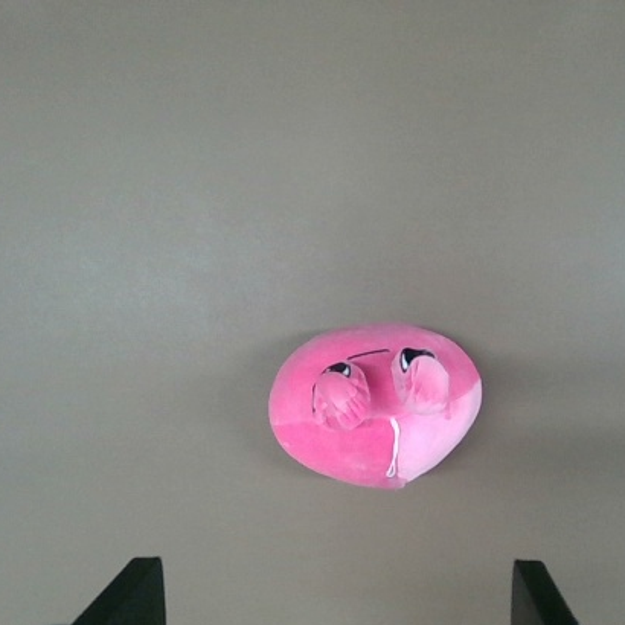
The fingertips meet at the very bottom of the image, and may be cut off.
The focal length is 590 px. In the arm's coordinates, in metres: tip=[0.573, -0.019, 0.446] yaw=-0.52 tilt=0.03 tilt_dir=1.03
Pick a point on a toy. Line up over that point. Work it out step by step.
Toy: at (372, 403)
Spot straight below the gripper: (362, 429)
Offset right in the picture ≈ 0.009 m
Offset up in the picture ≈ 0.021 m
Picture right, in the arm's axes = (cos(yaw), sin(yaw)) = (cos(-0.52), sin(-0.52)) = (0.868, -0.497)
Picture up, in the arm's axes = (-sin(yaw), cos(yaw)) = (0.497, 0.868)
Move = offset right * picture right + offset up * picture up = 0.009 * (0.868, -0.497) + 0.021 * (0.497, 0.868) = (0.018, 0.014) m
Target = tip + move = (0.573, -0.019) + (0.018, 0.014) = (0.591, -0.005) m
Distance to move = sqrt(0.018^2 + 0.014^2) = 0.023 m
Lined up before the move (within 0.02 m)? 0.023 >= 0.02, so no
